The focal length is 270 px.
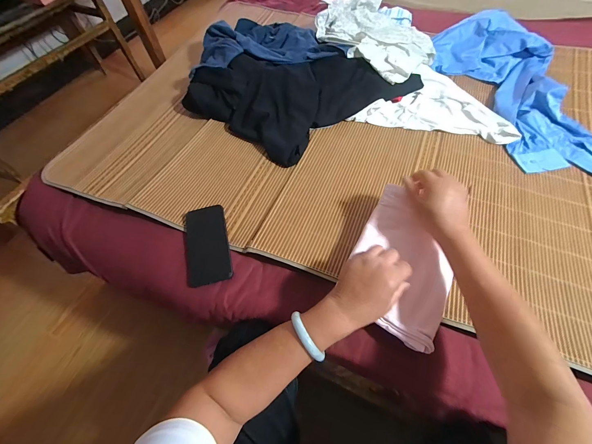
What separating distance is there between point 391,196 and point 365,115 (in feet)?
1.076

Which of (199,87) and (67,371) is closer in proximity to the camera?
(199,87)

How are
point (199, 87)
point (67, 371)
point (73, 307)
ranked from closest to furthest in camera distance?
point (199, 87) < point (67, 371) < point (73, 307)

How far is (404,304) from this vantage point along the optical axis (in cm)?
44.5

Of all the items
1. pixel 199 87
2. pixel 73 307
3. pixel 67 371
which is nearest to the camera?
pixel 199 87

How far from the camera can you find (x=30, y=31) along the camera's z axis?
4.431 feet

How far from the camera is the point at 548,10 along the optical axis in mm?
1064

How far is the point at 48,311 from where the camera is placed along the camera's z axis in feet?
3.250

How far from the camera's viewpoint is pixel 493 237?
0.556m

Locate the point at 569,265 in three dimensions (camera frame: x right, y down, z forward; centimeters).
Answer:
(51.0, 8.2, 50.8)

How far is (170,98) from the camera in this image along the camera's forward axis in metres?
0.806

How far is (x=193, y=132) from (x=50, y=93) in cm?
158.6

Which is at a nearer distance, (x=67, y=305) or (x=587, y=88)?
(x=587, y=88)

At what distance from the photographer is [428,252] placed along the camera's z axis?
46.6 cm

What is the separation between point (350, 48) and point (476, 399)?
2.782ft

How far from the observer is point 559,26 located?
1.048 metres

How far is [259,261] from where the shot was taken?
1.729 feet

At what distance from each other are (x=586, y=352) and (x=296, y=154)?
0.629m

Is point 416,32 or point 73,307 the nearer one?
point 416,32

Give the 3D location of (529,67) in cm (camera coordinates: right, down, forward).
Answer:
(68.5, -45.5, 80.0)

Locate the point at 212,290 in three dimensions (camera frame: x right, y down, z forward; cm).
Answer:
(-15.8, 13.0, 51.4)

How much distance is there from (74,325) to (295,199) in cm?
95.2

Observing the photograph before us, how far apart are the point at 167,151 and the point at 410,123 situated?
0.637m
